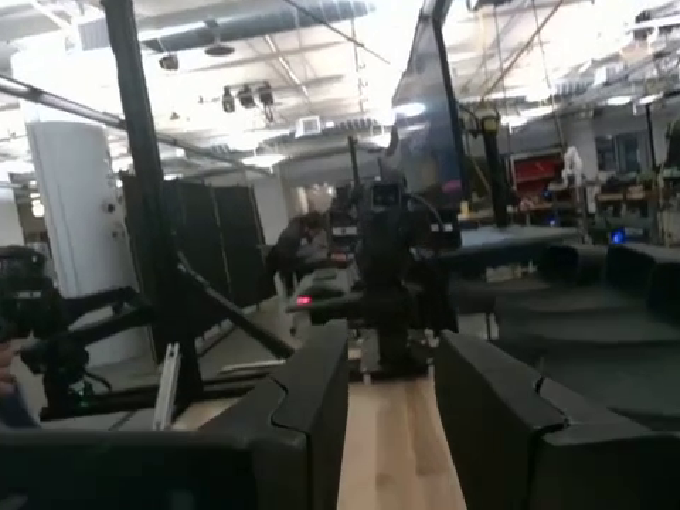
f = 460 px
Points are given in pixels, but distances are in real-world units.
1. Distance from pixel [646, 189] to pixel [180, 169]?
17.7 feet
2. What's the length of the vector from pixel [111, 206] to pixel [64, 51]?
4.6 feet
3. From this vantage point, how far off is pixel [357, 108]?
17.4 feet
